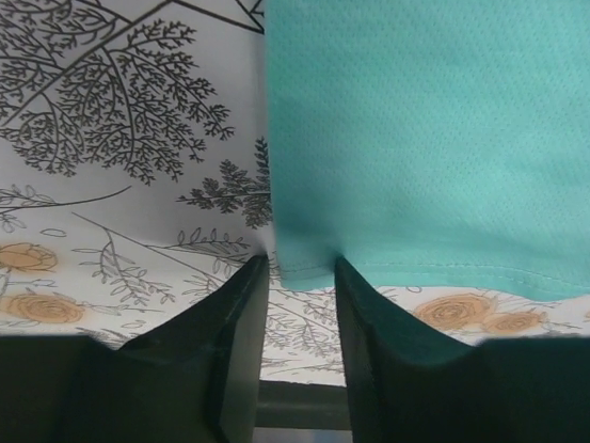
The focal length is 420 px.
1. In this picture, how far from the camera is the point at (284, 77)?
Its depth is about 0.087 metres.
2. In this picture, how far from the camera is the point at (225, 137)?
Somewhere near 0.103 metres.
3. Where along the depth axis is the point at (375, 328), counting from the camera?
Looks like 0.082 metres.
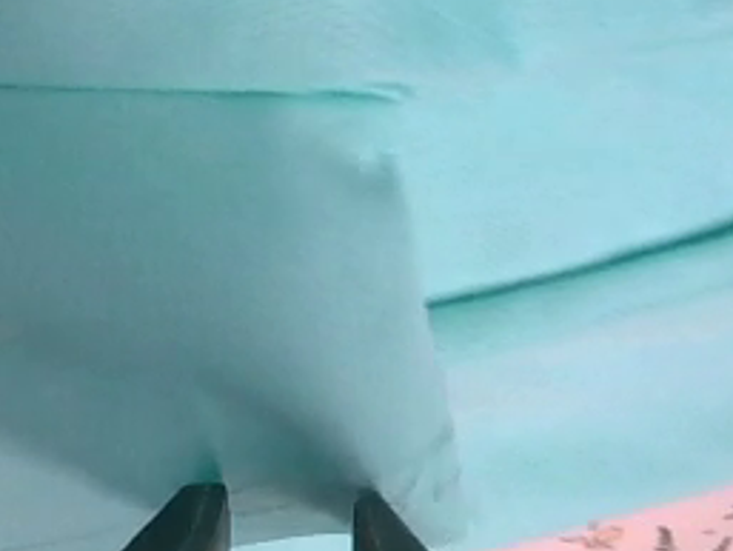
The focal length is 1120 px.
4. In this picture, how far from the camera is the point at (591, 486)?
Its depth is about 0.240 metres.
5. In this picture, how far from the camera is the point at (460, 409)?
Somewhere near 0.208 metres.
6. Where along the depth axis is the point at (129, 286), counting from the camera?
Looks like 0.161 metres.
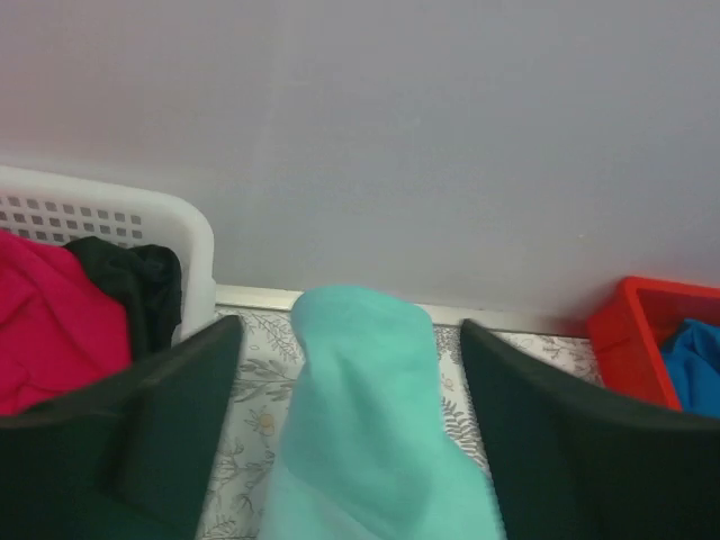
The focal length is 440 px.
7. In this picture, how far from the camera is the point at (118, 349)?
Its depth is about 0.275 metres.
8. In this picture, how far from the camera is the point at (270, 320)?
Somewhere near 0.392 metres.
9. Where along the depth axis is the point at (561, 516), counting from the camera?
Looks like 0.075 metres.
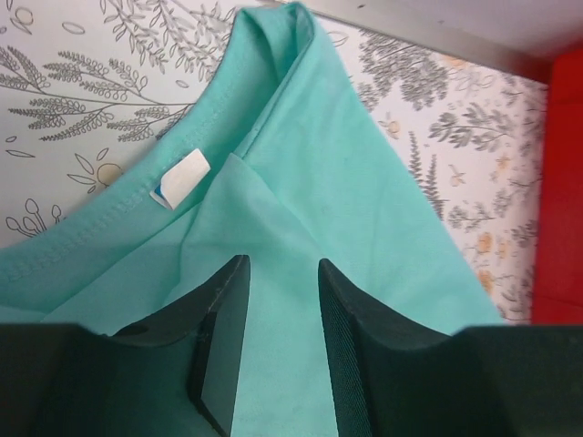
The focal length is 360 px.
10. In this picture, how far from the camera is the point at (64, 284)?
Its depth is about 0.151 metres.
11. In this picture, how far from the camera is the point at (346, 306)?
Somewhere near 0.091 metres.
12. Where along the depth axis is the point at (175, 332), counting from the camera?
Looks like 0.072 metres.
